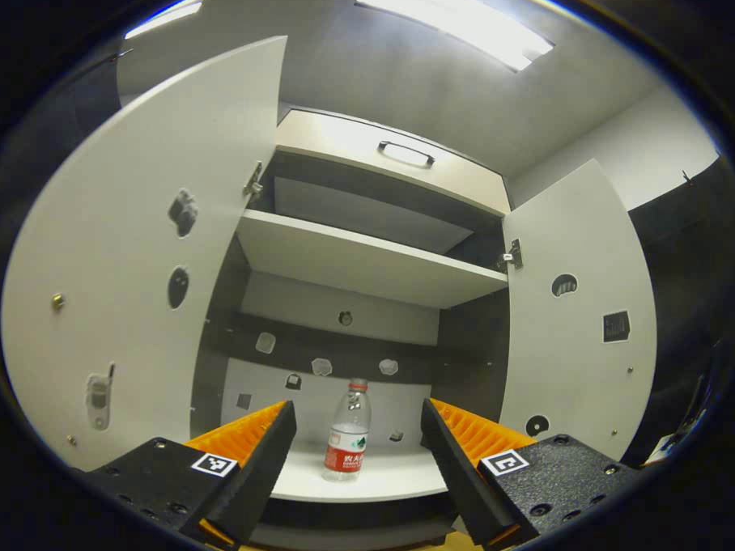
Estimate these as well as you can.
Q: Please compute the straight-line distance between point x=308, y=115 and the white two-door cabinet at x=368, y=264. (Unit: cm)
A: 40.3 cm
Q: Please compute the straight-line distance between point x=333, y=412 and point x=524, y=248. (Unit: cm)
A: 59.1 cm
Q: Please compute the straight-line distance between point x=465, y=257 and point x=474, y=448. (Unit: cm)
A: 58.2 cm
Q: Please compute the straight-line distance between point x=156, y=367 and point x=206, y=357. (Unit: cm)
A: 17.5 cm
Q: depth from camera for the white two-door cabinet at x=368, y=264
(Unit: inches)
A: 18.3 in
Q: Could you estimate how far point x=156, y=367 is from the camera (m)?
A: 0.164 m
